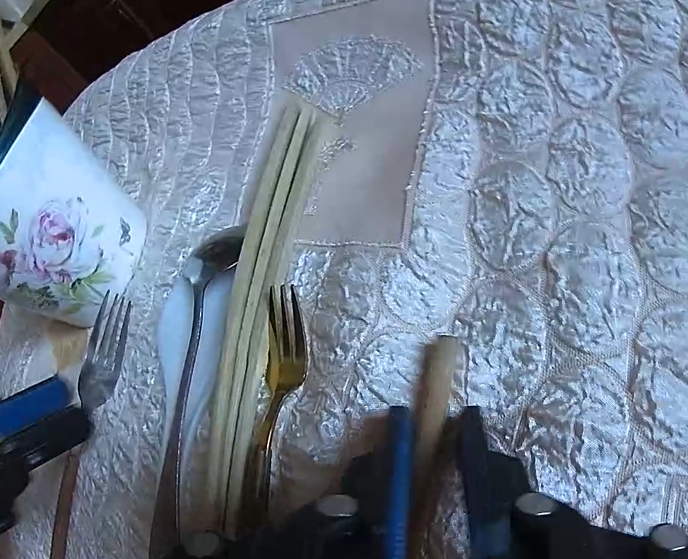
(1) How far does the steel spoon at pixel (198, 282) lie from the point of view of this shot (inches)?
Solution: 7.7 in
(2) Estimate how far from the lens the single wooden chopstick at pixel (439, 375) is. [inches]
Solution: 4.9 in
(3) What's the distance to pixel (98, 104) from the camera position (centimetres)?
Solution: 32.8 cm
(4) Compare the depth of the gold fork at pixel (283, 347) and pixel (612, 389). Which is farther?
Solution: the gold fork at pixel (283, 347)
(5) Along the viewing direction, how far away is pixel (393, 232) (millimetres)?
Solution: 157 mm
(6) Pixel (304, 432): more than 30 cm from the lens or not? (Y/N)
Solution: N
